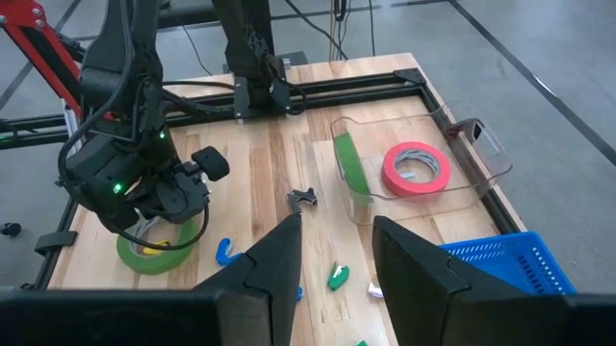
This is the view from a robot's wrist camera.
what's the real distance point (589, 122) to point (126, 105)
In centimetres, please. No need to be exact.
243
what's the real distance point (365, 23) to point (108, 69)
In centimetres, please. No need to be exact.
280
what's the real distance point (376, 112) to point (211, 110)
In centimetres, please. No need to be exact.
37
Please report the distance between the lens and point (365, 23). In centimetres, please. No need to be exact.
274
Find the depth of point (108, 69). In centimetres, please. No need to be exact.
32
Along the viewing direction, how far away is point (376, 112) in centimetres? No need to be exact.
70
Give the depth of point (211, 110) relative to the camera. In centimetres, please. No need to be exact.
69
At what distance from the camera does point (589, 122) appear in centimetres? No need to be exact.
186
